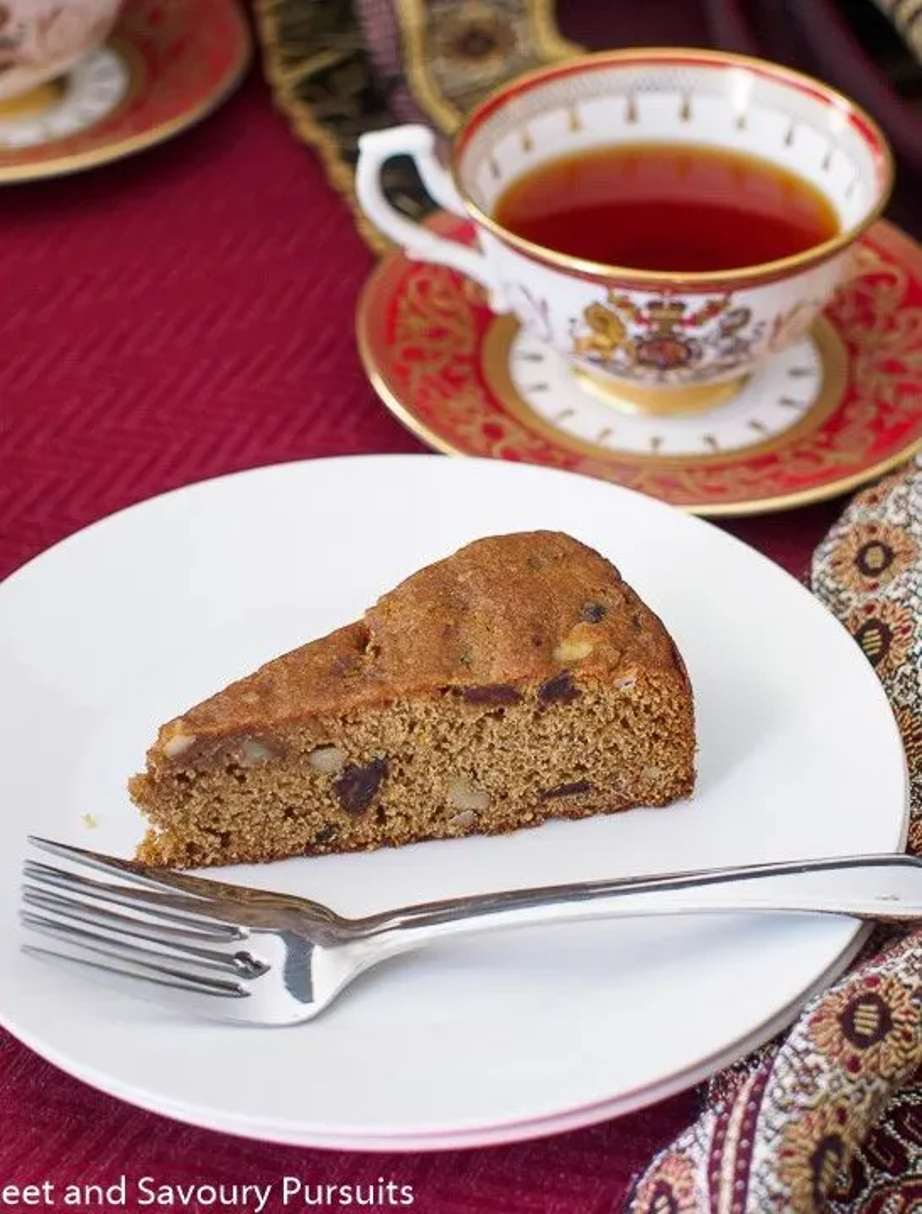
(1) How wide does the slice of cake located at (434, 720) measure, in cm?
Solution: In reality, the slice of cake located at (434, 720) is 5 centimetres wide.
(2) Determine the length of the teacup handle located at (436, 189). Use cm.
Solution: Physically, the teacup handle located at (436, 189) is about 5 centimetres in length.
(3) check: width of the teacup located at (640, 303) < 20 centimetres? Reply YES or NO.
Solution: YES
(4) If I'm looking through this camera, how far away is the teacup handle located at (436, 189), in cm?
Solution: From the lens, the teacup handle located at (436, 189) is about 64 centimetres away.
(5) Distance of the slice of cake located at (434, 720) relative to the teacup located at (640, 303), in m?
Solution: The teacup located at (640, 303) and the slice of cake located at (434, 720) sit about 0.13 metres from each other.
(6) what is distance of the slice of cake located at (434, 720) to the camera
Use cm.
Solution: Along the camera's viewing axis, the slice of cake located at (434, 720) is 52 centimetres out.
